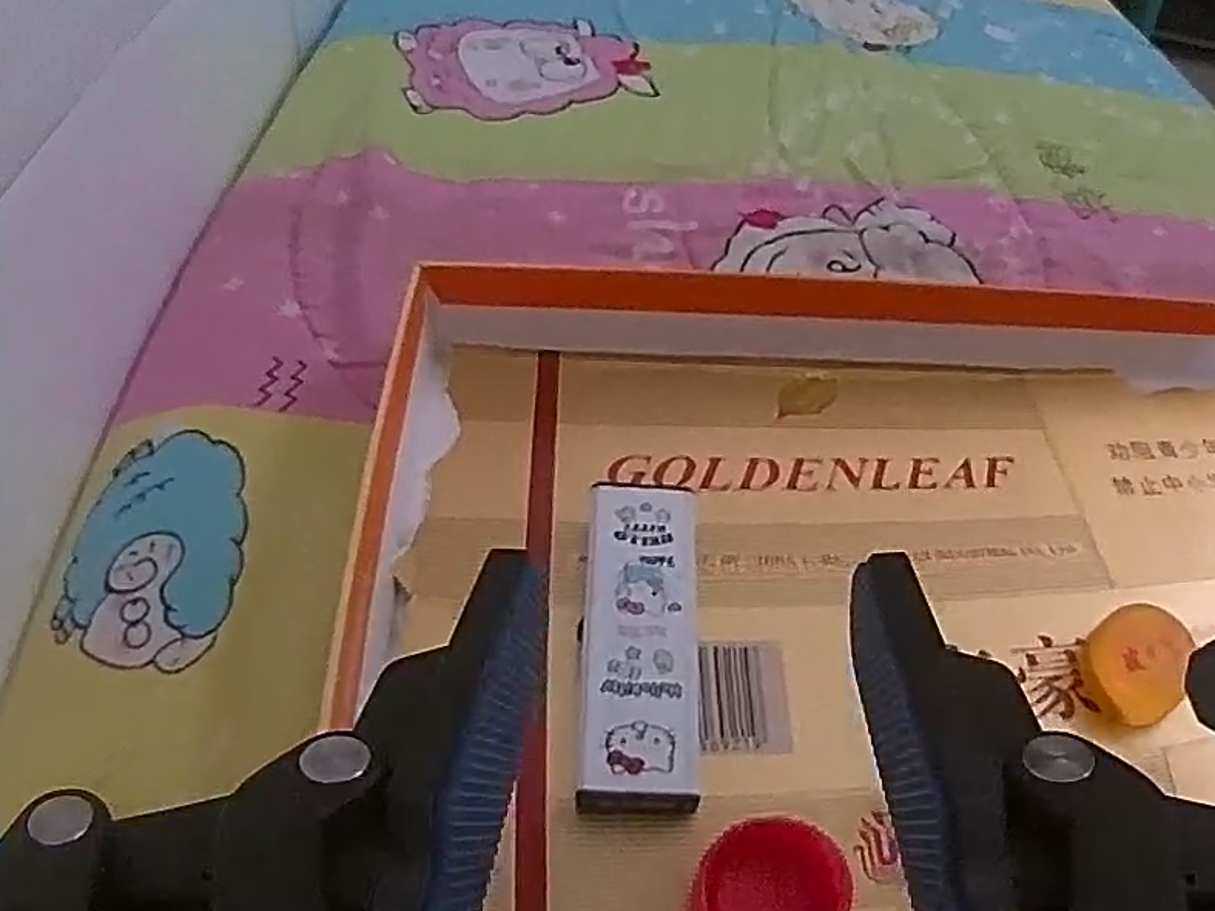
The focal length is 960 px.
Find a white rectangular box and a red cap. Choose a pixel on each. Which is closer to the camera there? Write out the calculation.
White rectangular box: at (642, 529), depth ≈ 21.9 cm
Red cap: at (770, 897), depth ≈ 16.4 cm
Compare the depths: 16.4 < 21.9
Answer: red cap
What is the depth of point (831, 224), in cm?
35.0
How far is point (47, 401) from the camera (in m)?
0.215
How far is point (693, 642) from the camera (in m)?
0.199
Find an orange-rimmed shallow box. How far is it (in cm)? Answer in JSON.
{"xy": [1070, 460], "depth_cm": 27.2}
